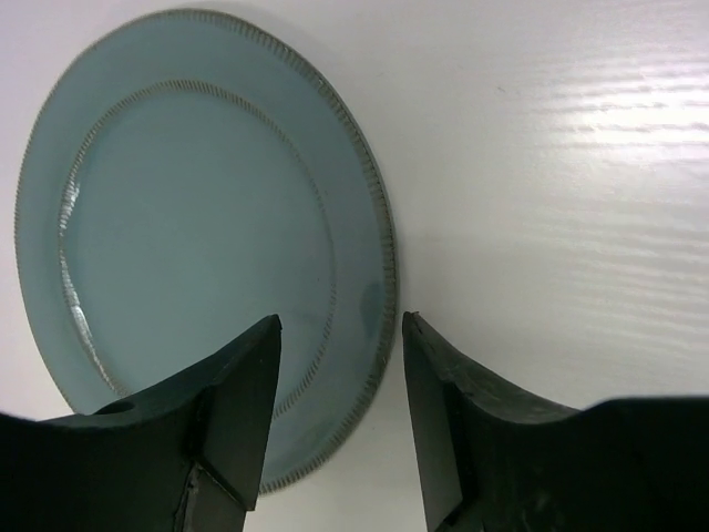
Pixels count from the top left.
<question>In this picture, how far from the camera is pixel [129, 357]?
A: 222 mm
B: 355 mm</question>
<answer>A</answer>
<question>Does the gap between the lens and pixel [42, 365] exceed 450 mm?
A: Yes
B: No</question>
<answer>B</answer>
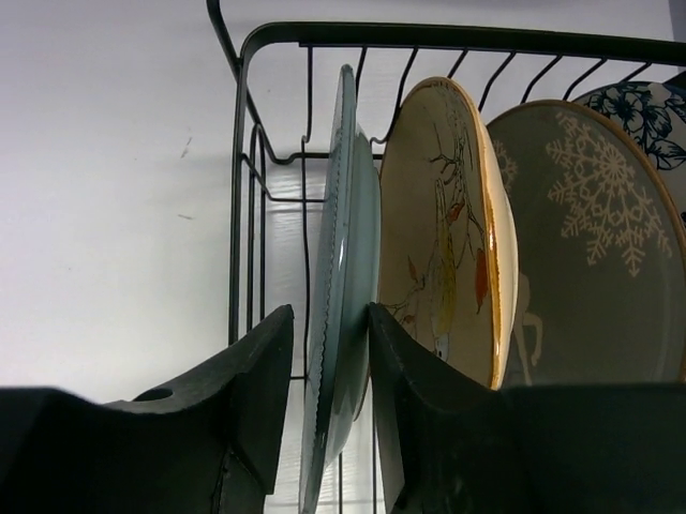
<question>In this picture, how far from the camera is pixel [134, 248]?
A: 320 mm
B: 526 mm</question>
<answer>A</answer>
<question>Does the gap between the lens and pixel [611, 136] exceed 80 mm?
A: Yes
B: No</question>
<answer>A</answer>
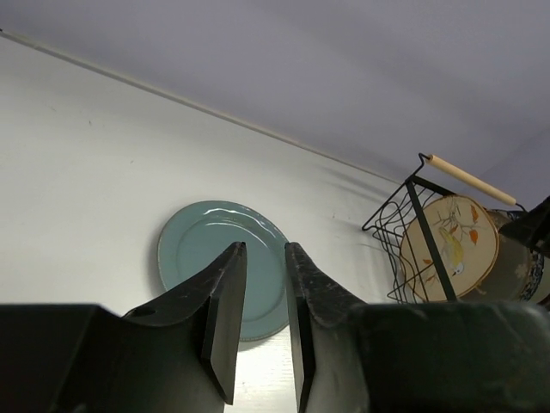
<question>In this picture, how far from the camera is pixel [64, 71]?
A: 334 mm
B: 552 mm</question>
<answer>B</answer>
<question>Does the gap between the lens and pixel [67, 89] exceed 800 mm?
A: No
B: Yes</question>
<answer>A</answer>
